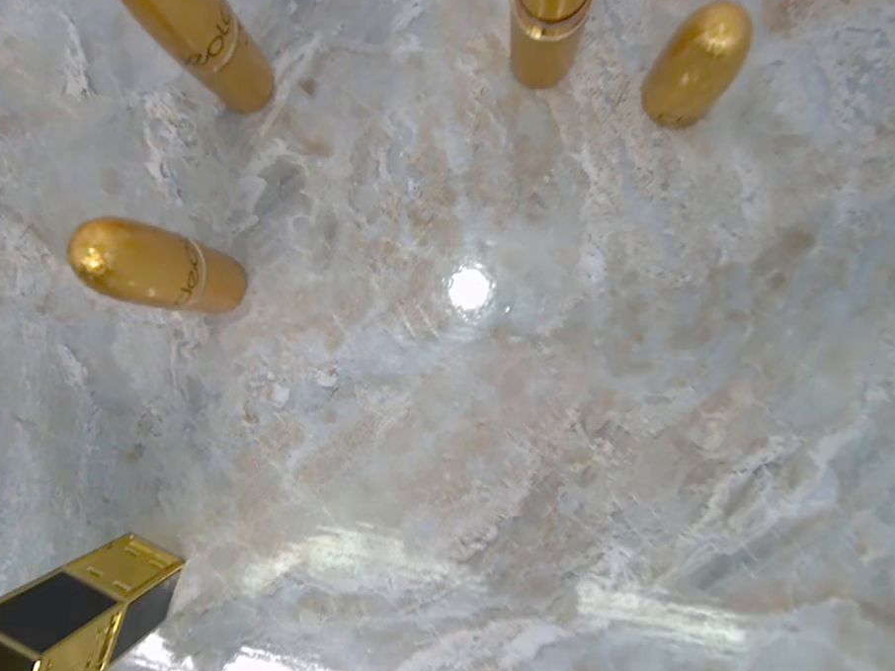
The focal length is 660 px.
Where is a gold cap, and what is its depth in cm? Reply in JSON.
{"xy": [691, 74], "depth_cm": 16.2}
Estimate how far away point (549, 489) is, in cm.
20.3
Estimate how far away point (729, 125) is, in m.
0.186
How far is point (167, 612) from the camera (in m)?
0.224
